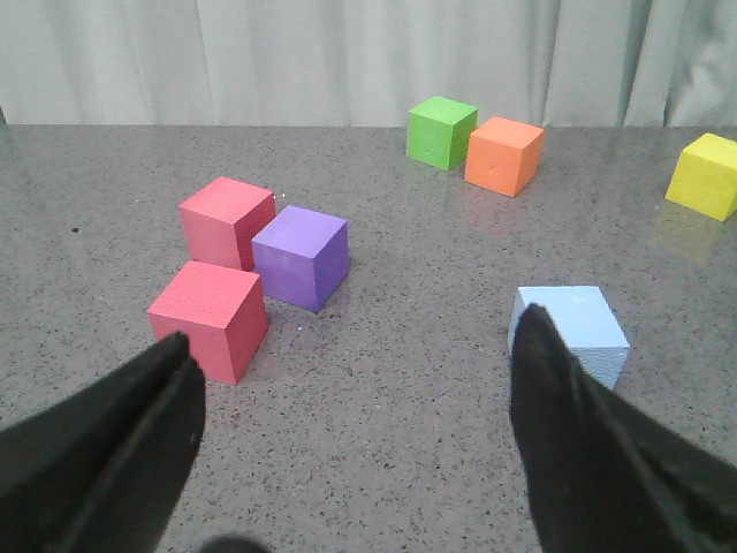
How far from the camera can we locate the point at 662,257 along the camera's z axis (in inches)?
21.33

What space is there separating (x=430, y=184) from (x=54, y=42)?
51.3 centimetres

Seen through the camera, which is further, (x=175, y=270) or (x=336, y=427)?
(x=175, y=270)

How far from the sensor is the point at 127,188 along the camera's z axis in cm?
65.1

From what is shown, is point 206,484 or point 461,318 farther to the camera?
point 461,318

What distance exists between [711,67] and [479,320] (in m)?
0.51

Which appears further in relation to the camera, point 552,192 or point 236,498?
point 552,192

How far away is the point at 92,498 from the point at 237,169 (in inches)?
25.01

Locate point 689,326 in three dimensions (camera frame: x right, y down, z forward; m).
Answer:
(0.264, 0.062, 0.470)

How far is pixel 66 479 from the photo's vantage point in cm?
6.9

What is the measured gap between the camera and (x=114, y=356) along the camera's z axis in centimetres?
44.8

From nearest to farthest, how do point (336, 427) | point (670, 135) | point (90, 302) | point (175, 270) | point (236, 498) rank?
1. point (236, 498)
2. point (336, 427)
3. point (90, 302)
4. point (175, 270)
5. point (670, 135)

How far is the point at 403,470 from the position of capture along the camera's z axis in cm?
36.8

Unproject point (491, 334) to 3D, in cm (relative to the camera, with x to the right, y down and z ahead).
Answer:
(10.0, 6.9, 46.3)

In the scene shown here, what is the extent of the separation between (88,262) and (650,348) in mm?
504

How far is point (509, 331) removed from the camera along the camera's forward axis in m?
0.46

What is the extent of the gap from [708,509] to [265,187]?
0.62m

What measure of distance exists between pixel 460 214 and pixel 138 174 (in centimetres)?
38.3

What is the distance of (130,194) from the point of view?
64.1cm

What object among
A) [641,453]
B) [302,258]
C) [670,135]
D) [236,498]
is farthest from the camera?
[670,135]

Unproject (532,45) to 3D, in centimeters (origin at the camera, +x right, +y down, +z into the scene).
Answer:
(20.4, -25.7, 71.1)

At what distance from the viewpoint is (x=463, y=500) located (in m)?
0.35

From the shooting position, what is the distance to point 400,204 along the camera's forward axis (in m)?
0.62
